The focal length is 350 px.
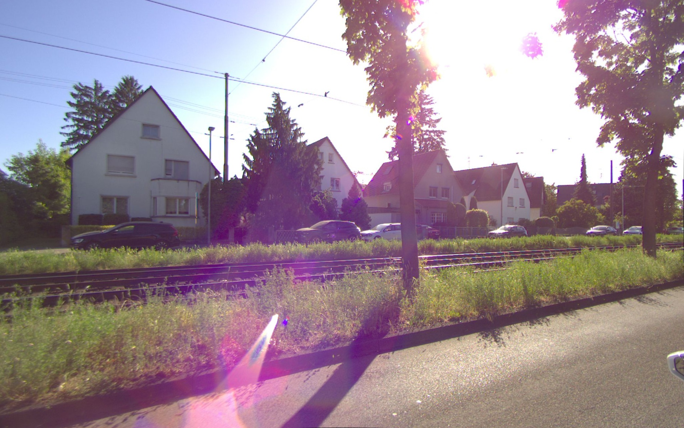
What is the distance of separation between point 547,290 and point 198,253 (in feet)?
34.1

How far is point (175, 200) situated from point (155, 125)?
18.9ft

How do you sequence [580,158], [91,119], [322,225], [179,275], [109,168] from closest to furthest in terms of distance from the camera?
1. [179,275]
2. [322,225]
3. [109,168]
4. [91,119]
5. [580,158]

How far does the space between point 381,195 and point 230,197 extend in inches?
968

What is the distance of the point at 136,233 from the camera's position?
55.9 feet

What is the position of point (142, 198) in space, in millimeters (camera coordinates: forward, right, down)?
(25967, -14962, -1265)

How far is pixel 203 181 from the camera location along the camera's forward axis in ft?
75.9

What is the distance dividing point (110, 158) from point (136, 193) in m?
2.89

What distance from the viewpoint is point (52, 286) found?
25.3ft

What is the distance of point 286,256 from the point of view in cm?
1315

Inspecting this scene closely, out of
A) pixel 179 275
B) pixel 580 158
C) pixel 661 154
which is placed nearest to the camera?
pixel 179 275

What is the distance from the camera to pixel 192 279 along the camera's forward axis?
30.2 ft

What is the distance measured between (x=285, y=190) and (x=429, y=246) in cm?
1318

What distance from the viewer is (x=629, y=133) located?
10623 millimetres

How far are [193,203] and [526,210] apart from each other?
46280 millimetres

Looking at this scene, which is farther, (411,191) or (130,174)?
(130,174)

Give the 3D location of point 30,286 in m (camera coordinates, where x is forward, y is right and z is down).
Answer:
(7.58, -6.80, 1.46)

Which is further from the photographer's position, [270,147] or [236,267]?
[270,147]

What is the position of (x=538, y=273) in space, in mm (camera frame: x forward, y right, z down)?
(7139, 3949, 1102)

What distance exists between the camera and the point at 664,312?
5.71m

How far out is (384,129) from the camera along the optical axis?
6.51 metres

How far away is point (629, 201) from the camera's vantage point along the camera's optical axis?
57.8 meters
